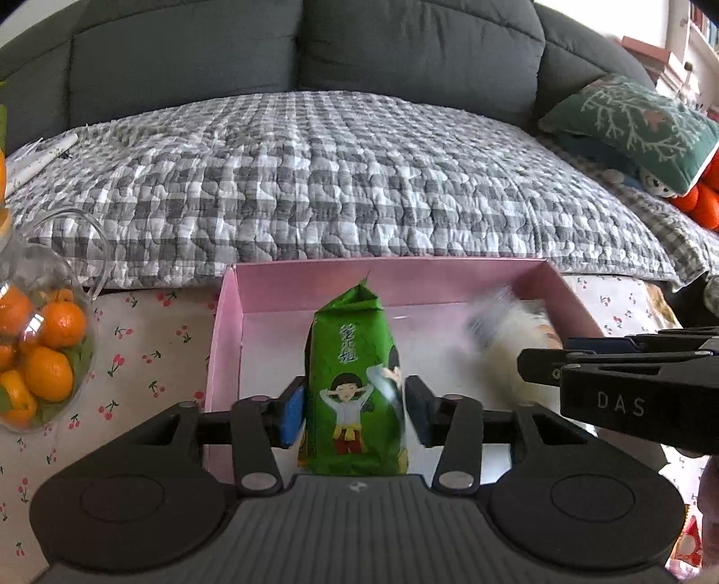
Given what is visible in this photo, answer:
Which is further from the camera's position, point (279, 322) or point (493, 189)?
point (493, 189)

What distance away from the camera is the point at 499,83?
582mm

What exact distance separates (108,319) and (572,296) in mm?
368

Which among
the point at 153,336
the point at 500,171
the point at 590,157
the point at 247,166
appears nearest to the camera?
the point at 153,336

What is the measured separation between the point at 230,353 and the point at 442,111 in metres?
0.63

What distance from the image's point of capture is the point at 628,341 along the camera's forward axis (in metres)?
0.14

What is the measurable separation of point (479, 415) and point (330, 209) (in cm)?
19.7

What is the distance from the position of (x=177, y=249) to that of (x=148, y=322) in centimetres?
6.0

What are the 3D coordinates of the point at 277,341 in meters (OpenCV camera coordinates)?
(-0.054, 0.024, 0.221)

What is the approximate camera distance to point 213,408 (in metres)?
0.14

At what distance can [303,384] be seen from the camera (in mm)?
136

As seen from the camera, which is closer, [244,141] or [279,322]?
[279,322]

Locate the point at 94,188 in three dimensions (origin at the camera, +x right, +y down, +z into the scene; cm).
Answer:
(-24.3, -10.9, 22.4)

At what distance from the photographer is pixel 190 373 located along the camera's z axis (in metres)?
0.20

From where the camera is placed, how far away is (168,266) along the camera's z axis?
0.22 metres

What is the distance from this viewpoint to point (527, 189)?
30.9 centimetres

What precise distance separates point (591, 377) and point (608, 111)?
28.13 inches

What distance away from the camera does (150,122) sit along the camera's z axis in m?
0.46

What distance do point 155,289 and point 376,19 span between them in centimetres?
66.3

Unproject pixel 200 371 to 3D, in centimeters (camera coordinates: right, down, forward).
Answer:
(-10.4, 4.3, 20.2)

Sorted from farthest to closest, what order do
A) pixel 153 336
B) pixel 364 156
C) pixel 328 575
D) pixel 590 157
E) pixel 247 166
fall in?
pixel 590 157 → pixel 364 156 → pixel 247 166 → pixel 153 336 → pixel 328 575

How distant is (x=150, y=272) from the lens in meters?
0.22
